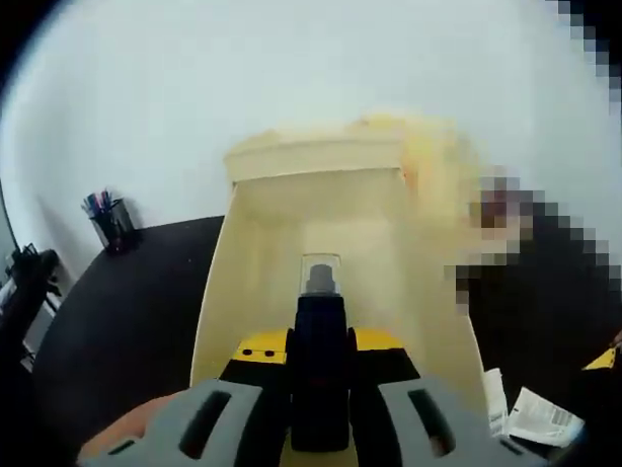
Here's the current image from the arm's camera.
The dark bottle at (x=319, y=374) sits 0.080 m from the camera.
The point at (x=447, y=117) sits 0.304 m from the camera.
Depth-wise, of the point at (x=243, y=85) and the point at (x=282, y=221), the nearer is the point at (x=282, y=221).
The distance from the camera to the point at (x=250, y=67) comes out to 0.256 m.
